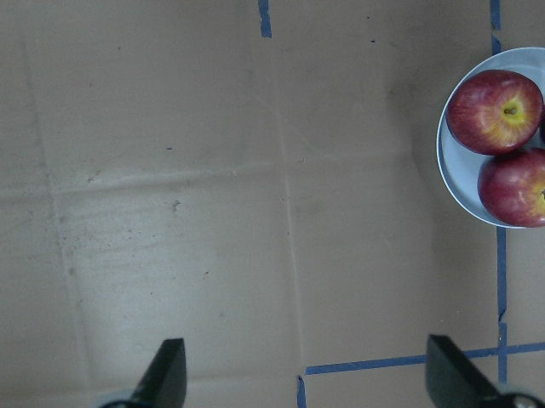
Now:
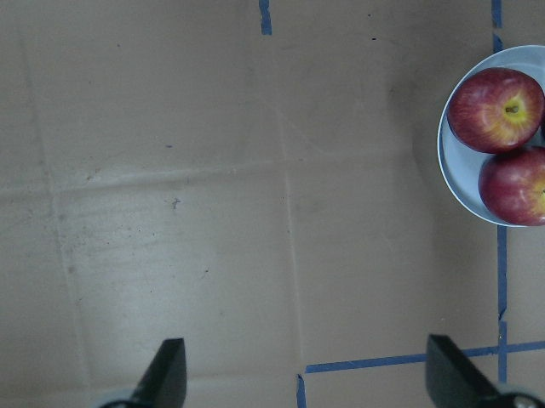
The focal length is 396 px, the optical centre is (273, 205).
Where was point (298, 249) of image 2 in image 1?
[298, 250]
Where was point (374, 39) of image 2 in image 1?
[373, 41]
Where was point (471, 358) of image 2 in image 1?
[471, 359]
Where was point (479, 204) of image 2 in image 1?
[479, 205]
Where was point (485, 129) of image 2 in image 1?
[484, 131]
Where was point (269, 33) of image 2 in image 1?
[269, 35]
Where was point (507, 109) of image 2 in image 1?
[505, 110]
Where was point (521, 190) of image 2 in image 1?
[520, 192]
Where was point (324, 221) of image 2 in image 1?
[323, 222]
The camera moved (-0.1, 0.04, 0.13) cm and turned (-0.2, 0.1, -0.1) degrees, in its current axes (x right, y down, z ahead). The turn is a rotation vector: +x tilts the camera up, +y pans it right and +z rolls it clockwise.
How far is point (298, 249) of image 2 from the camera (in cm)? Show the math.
Same point in image 1: (298, 250)
Lens distortion: small
Without the rotation = (298, 250) rotated by (0.2, -0.1, 0.1) degrees = (297, 249)
Disparity in x = 297 − 298 = -1 px, too small to triangulate
Estimated depth ≈ 43.9 cm
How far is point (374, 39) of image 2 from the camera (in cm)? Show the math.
Same point in image 1: (373, 41)
Lens distortion: small
Without the rotation = (373, 41) rotated by (0.2, -0.1, 0.1) degrees = (373, 40)
Disparity in x = 373 − 374 = -1 px, too small to triangulate
Estimated depth ≈ 40.6 cm
